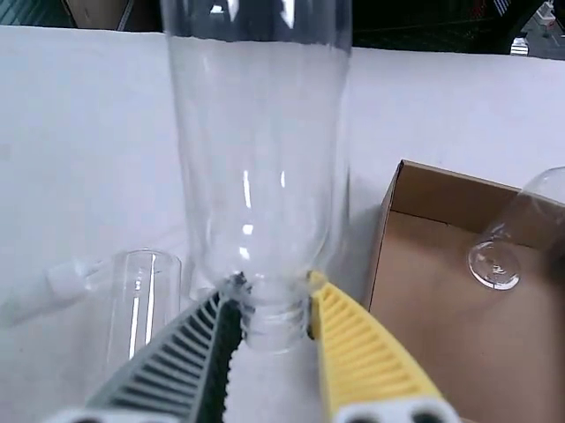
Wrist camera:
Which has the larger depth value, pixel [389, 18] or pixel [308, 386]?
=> pixel [389, 18]
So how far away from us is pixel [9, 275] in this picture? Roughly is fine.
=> around 274 millimetres
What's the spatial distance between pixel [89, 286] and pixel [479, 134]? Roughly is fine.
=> around 366 millimetres
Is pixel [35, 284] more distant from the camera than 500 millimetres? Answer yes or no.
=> no
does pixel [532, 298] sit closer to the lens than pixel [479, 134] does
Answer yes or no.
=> yes
